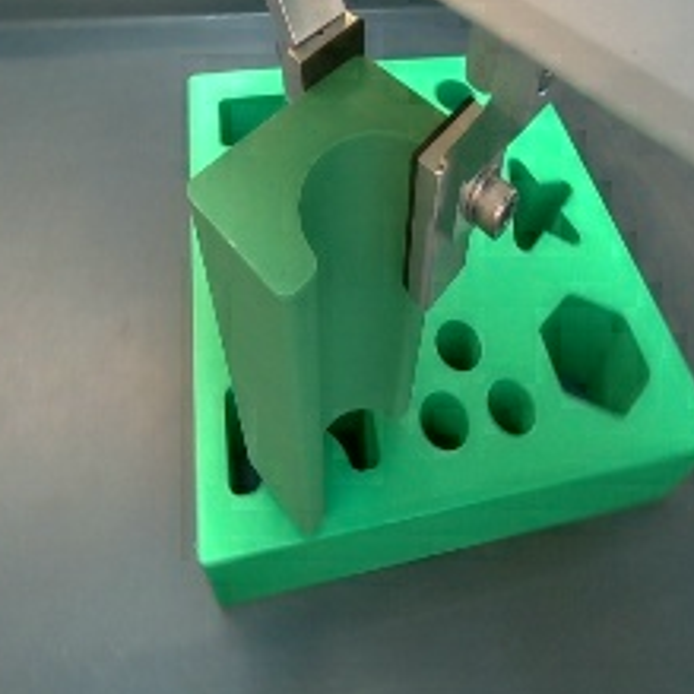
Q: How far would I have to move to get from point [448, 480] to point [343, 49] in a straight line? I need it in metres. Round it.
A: 0.13 m
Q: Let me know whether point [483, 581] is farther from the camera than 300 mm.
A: no
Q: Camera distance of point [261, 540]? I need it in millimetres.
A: 187 mm
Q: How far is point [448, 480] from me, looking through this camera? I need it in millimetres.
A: 202 mm
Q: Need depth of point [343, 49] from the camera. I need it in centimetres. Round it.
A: 13 cm
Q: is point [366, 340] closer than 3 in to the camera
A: no
